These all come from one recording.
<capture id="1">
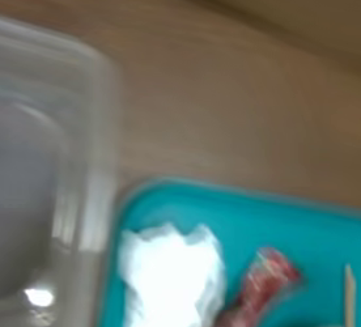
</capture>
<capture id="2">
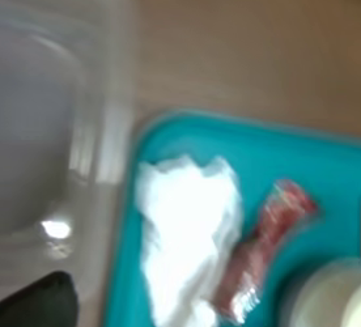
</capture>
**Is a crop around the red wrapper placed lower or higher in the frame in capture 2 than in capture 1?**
higher

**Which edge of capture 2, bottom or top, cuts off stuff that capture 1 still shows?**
top

